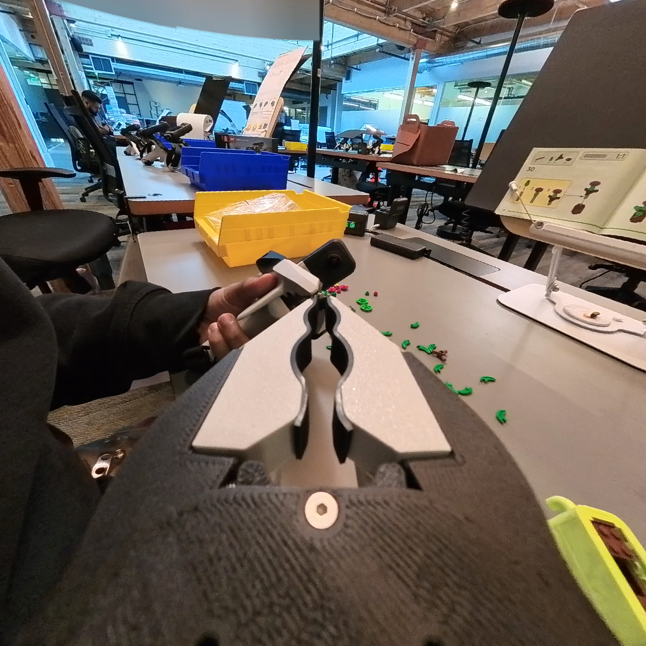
What's the distance between the surface at (107, 354) and the surface at (68, 476), in millimeters?
=> ~121 mm
Identify whichever of the surface at (307, 382) and the surface at (127, 57) lies farther from the camera.
=> the surface at (127, 57)
Is the distance from the camera to the surface at (107, 354) greater than the distance to the surface at (68, 476)? Reply YES or NO.
=> YES
